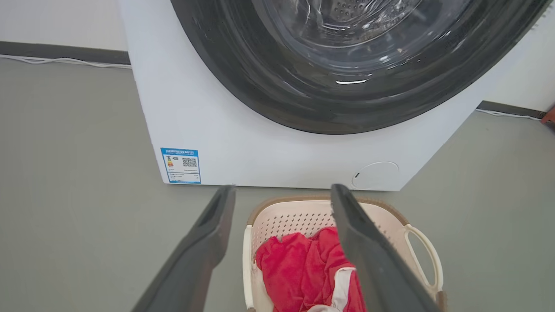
Q: depth of the basket at (288,217)
A: 46.3 cm.
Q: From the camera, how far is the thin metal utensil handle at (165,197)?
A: Not visible.
